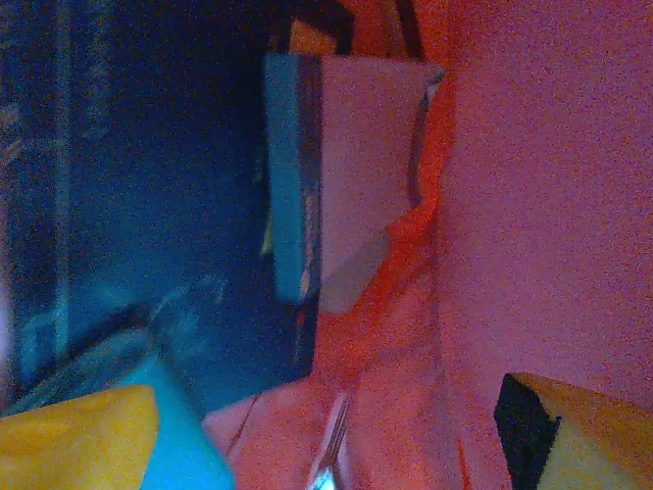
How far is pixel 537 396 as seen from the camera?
77 millimetres

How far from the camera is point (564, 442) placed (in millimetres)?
69

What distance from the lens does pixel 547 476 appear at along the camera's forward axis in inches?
2.92

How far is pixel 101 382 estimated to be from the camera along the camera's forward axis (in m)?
0.121

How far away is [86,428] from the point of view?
0.070 meters

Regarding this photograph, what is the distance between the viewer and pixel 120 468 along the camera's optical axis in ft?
0.259

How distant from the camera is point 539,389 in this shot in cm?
8.0

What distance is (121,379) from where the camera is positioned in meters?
0.122

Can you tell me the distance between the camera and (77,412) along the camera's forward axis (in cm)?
7.5

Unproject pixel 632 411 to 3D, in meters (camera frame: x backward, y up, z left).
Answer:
(-0.071, -0.030, -0.055)
